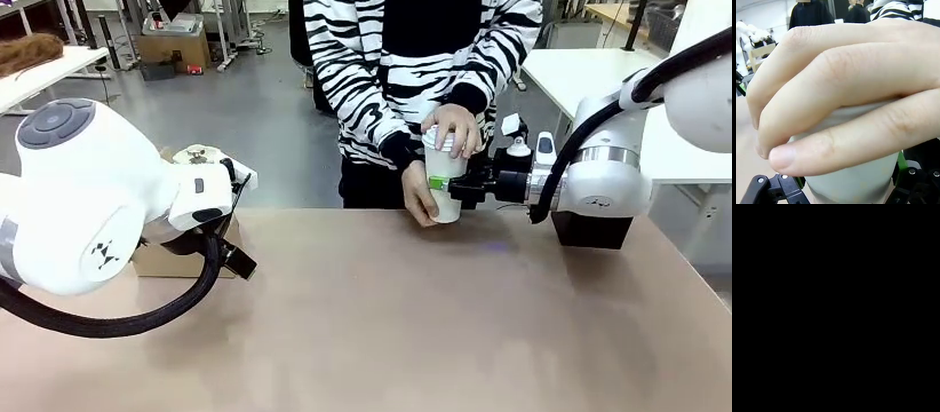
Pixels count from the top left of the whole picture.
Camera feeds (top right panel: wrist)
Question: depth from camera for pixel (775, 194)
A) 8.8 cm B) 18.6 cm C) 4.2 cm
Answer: A) 8.8 cm

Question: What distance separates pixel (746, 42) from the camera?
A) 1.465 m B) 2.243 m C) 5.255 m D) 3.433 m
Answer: B) 2.243 m

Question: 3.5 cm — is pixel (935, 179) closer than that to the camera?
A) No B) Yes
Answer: A) No

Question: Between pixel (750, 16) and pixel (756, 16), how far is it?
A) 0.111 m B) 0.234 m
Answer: B) 0.234 m

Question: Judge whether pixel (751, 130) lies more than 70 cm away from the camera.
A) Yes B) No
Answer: B) No

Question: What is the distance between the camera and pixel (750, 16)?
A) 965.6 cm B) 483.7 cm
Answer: B) 483.7 cm

